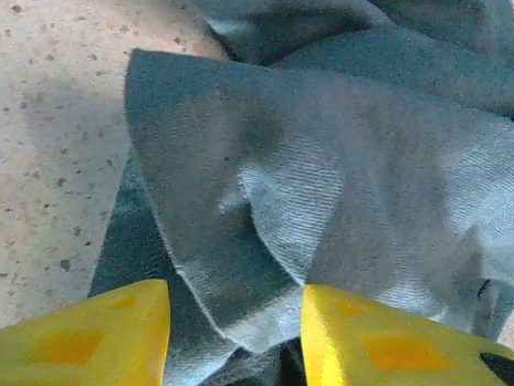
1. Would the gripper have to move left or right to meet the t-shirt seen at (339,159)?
Right, as far as I can tell.
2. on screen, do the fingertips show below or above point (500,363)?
The fingertips appear above point (500,363) in the photo.
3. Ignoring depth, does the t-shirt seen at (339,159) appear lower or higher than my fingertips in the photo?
In the photo, the t-shirt seen at (339,159) appears higher than the fingertips.
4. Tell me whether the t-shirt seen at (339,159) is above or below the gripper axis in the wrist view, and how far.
2.8 centimeters up in the tool frame.
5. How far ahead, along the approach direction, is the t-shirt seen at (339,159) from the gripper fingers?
1.6 centimeters in the pointing direction.
